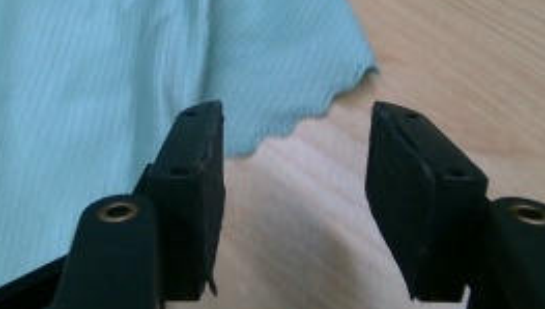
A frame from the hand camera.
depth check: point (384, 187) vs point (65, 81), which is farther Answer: Point (65, 81)
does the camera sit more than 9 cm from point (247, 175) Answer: Yes
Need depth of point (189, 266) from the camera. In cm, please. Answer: 7.5 cm
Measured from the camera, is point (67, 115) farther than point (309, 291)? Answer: Yes
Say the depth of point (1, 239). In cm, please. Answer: 12.5 cm
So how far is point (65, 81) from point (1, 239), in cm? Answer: 5.5 cm
